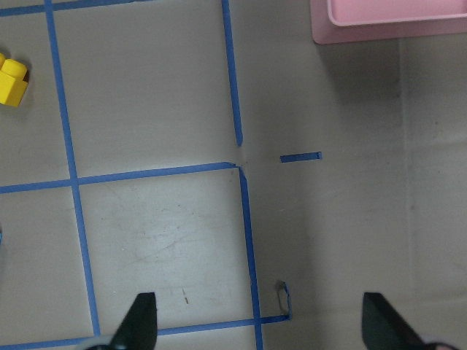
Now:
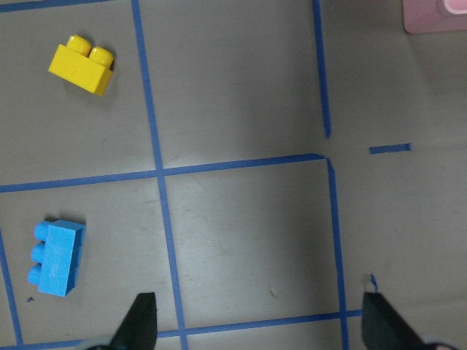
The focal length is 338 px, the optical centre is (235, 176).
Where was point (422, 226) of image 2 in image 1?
[336, 234]
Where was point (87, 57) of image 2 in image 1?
[0, 69]
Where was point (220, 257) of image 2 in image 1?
[135, 264]
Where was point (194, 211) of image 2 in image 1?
[108, 218]
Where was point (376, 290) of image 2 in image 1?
[288, 297]
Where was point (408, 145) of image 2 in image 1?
[318, 154]
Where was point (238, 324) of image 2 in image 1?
hidden
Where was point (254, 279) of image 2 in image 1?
[169, 287]
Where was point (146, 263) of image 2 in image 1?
[61, 271]
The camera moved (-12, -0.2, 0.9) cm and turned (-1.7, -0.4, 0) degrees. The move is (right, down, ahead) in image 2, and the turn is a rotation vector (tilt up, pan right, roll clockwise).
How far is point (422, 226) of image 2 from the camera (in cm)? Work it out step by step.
Same point in image 1: (336, 234)
Lens distortion: small
Without the rotation = (336, 234) rotated by (1.7, 0.4, 0) degrees = (338, 224)
Shift in x = 338 - 422 = -84 px
Pixels from centre = 338 - 235 = 103 px
Depth = (focal length · move right - pixels from centre · move ahead) / shift = (338 · (-12) - 103 · 0.9) / (-84) = (-4056 - 92.7) / (-84) = -4148.7 / (-84) = 49.4 cm
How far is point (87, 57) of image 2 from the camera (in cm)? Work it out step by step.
Same point in image 1: (0, 69)
Lens distortion: small
Without the rotation = (0, 69) rotated by (1.7, 0.4, 0) degrees = (1, 58)
Shift in x = 1 - 87 = -86 px
Pixels from centre = 1 - 235 = -234 px
Depth = (focal length · move right - pixels from centre · move ahead) / shift = (338 · (-12) - (-234) · 0.9) / (-86) = (-4056 - (-210.6)) / (-86) = -3845.4 / (-86) = 44.7 cm
